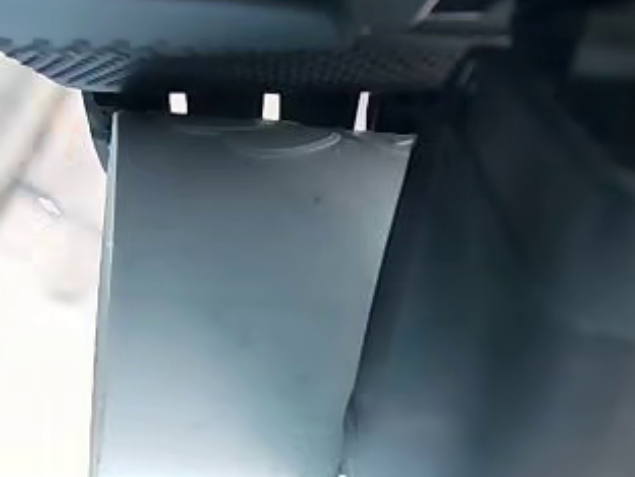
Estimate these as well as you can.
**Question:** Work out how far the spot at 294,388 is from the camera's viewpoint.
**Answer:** Maybe 3.5 inches.

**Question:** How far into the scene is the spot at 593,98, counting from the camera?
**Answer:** 2.0 inches.

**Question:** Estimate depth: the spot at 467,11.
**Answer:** Maybe 2.4 inches.

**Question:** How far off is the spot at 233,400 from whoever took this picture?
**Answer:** It's roughly 3.4 inches from the lens.

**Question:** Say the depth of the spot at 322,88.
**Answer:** Depth: 3.8 inches.

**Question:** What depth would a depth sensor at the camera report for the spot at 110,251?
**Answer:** The camera is 3.5 inches from the spot at 110,251.

